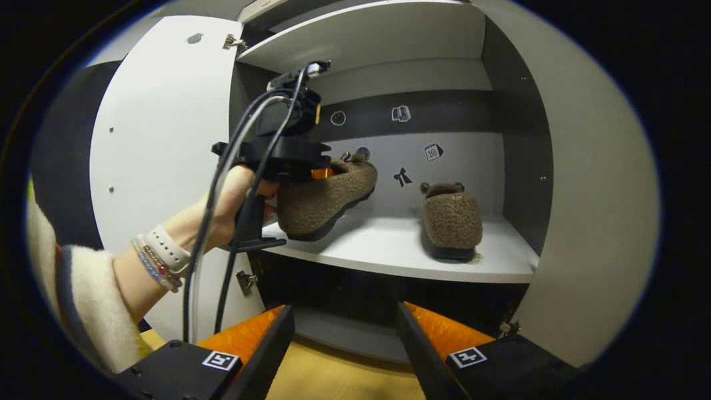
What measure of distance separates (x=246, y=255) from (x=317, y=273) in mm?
257

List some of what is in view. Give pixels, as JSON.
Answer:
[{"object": "dark wall", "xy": [64, 143]}]

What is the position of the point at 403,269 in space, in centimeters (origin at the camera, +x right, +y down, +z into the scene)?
(5.7, 9.0, 23.1)

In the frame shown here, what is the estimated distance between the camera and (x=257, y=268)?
396mm

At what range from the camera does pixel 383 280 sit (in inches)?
20.42

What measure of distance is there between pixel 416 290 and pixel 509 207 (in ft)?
1.00

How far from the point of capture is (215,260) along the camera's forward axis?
30.6 centimetres

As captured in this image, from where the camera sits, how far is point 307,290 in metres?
0.48

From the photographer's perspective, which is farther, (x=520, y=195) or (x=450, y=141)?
(x=450, y=141)

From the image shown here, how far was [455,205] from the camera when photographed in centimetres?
21.7

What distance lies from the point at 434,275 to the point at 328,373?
373mm

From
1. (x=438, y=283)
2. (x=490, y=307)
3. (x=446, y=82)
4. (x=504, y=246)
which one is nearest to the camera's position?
(x=504, y=246)

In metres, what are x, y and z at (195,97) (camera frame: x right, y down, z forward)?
(-0.275, -0.215, 0.254)

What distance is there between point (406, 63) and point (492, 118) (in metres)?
0.26

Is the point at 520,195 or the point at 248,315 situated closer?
the point at 520,195

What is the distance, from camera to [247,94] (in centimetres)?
36.6

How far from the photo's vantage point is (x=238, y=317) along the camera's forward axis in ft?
1.08

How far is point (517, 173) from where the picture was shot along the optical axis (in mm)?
291
